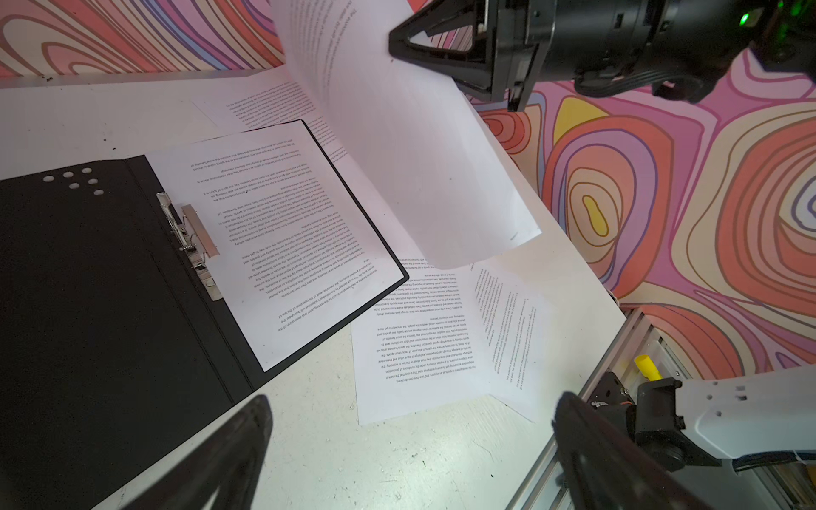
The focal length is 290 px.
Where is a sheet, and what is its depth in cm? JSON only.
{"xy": [304, 262], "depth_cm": 37.8}
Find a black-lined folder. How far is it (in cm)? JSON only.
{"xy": [128, 360], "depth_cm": 27.0}
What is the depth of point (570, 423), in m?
0.081
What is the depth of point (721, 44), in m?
0.161
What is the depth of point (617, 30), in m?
0.164
